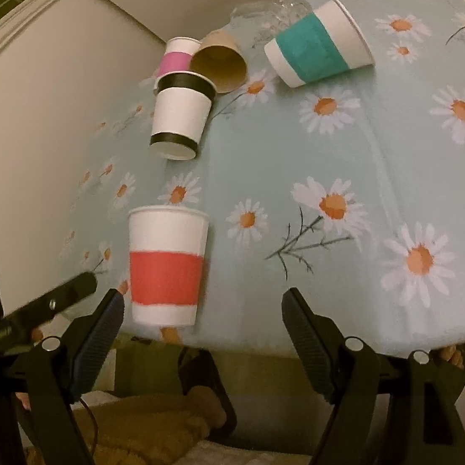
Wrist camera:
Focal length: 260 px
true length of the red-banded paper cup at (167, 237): 9.2 cm
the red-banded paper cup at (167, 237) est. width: 5.9 cm
